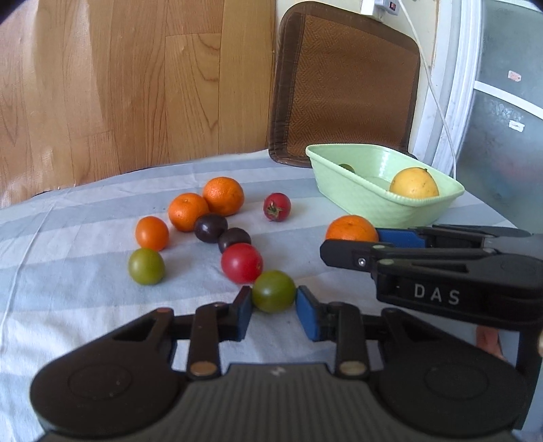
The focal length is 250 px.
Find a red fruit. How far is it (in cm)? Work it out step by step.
Position in the image: (278, 203)
Endpoints: (277, 192), (277, 221)
Size in pixels = 221 − 192 = 29 px
Actual size ≈ 2.8 cm
Distance = focal length × actual size / size in pixels = 250 × 2.8 / 29 = 24.1 cm
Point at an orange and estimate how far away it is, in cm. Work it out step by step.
Position in the image: (223, 192)
Endpoints: (214, 177), (234, 213)
Size in pixels = √((234 − 214)² + (213 − 177)²) = 41 px
Actual size ≈ 4.0 cm
Distance = focal length × actual size / size in pixels = 250 × 4.0 / 41 = 24.4 cm
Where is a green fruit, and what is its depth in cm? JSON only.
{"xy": [146, 263], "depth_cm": 16.0}
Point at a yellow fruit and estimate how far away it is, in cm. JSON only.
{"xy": [415, 183], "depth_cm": 25.2}
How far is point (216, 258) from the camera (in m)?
0.202
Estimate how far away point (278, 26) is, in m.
0.320
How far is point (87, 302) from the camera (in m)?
0.145
